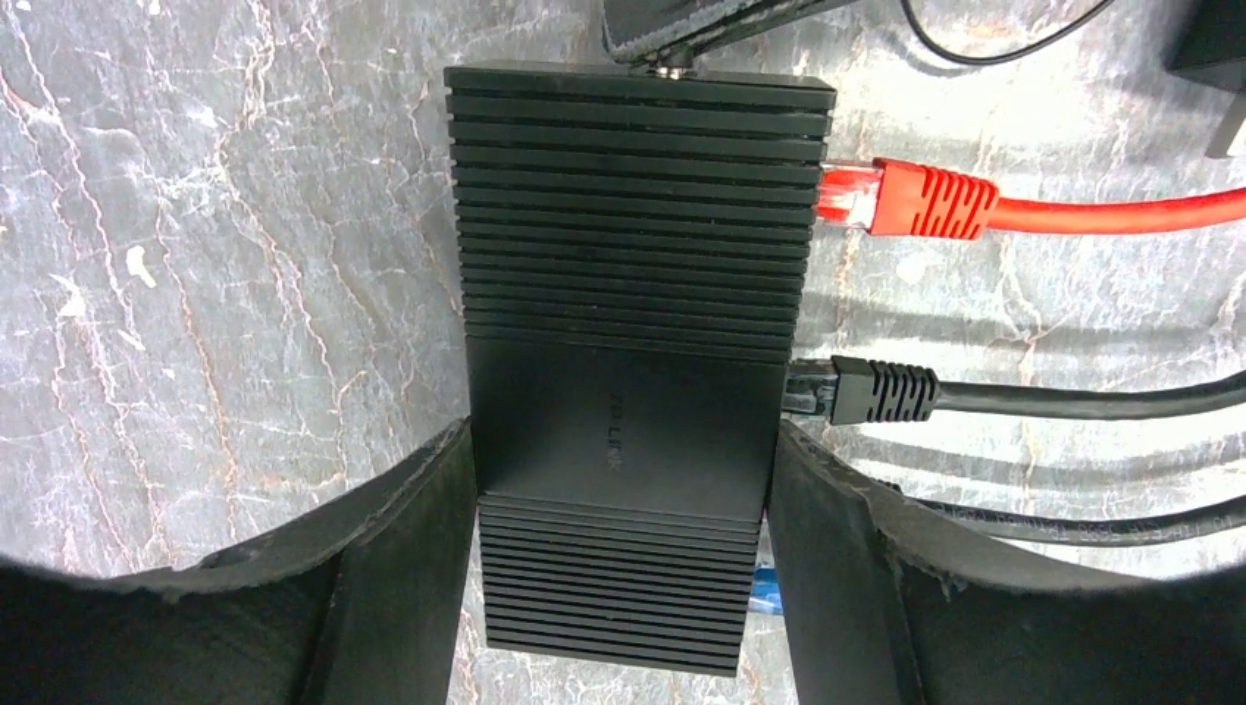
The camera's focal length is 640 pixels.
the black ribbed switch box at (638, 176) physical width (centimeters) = 6
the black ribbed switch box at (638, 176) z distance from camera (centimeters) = 11
